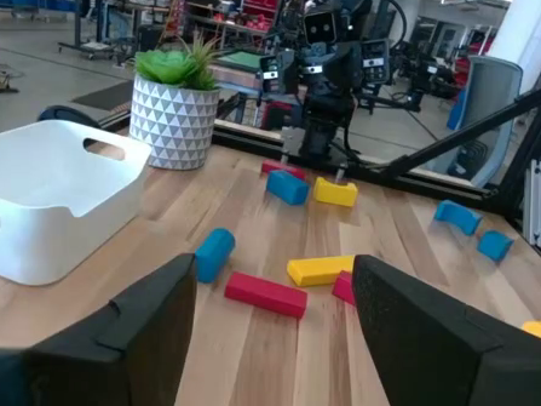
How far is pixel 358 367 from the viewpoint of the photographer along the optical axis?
32.7 centimetres

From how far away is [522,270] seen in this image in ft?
1.836

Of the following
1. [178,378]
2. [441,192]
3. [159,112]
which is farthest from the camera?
[441,192]

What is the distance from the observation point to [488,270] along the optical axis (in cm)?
53.7

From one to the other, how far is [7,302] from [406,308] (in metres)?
0.328

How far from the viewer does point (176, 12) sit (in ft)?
12.903

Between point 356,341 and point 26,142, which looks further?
point 26,142

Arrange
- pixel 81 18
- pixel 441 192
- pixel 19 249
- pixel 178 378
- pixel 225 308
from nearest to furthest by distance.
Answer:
pixel 178 378, pixel 19 249, pixel 225 308, pixel 441 192, pixel 81 18

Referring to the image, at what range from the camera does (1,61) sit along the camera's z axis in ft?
13.864

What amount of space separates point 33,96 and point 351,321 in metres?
4.075

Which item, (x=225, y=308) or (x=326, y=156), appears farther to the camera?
(x=326, y=156)

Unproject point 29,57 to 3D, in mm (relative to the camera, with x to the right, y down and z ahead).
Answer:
(-2943, -1776, 4591)

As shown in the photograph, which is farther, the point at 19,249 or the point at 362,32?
the point at 362,32

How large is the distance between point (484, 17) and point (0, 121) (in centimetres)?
427.6

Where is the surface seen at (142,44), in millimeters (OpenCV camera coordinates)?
(-1387, -1711, 4150)

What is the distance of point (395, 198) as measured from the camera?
71.0cm

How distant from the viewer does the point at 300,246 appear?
48.5 cm

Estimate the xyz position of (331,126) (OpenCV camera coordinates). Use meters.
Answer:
(0.111, -0.141, 0.737)

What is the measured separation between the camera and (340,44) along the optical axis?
570 mm

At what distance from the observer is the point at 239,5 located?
154.84 inches

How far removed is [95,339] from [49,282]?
317 mm

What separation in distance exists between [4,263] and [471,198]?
2.438 ft
